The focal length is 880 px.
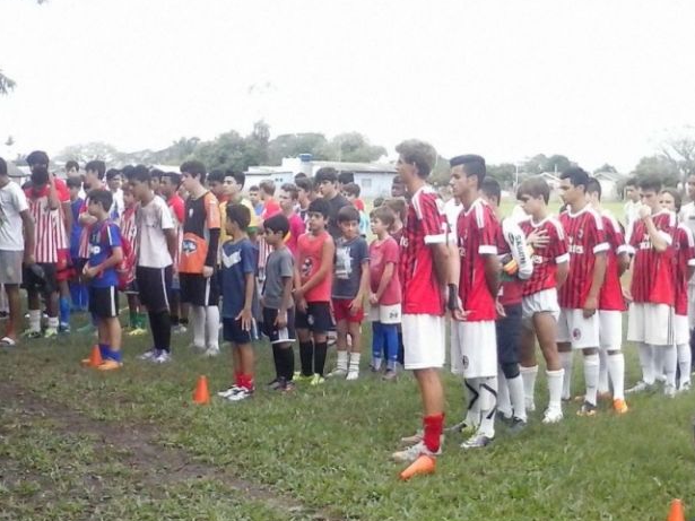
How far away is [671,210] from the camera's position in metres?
8.35

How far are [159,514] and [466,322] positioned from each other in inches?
98.8

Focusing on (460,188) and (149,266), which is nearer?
(460,188)

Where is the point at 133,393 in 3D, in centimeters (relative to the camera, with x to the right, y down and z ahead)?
(-203, 127, 848)

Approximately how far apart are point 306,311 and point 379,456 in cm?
286

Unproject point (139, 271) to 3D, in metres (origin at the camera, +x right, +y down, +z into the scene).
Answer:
(-2.30, 0.13, 9.86)

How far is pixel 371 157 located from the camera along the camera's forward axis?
79378mm

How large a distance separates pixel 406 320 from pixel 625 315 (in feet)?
30.6

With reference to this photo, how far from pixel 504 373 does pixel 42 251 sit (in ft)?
22.5

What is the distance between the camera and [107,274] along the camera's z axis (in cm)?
951

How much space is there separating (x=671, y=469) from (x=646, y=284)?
2597 mm

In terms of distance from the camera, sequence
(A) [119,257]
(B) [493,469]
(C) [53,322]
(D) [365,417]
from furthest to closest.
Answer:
(C) [53,322]
(A) [119,257]
(D) [365,417]
(B) [493,469]

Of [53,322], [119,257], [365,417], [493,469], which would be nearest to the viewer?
[493,469]

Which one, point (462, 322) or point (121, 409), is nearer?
point (462, 322)

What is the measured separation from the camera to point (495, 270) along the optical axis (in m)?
6.36

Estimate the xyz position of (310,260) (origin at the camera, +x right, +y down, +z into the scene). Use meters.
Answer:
(-0.39, 0.00, 9.17)

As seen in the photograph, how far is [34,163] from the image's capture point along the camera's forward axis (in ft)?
36.6

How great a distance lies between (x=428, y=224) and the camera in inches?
241

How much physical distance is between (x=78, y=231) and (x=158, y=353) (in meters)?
2.69

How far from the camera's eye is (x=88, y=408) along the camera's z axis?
7.93m

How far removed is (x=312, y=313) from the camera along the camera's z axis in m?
9.07

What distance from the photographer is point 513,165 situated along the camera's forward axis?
75.0m

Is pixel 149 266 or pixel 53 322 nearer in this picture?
pixel 149 266
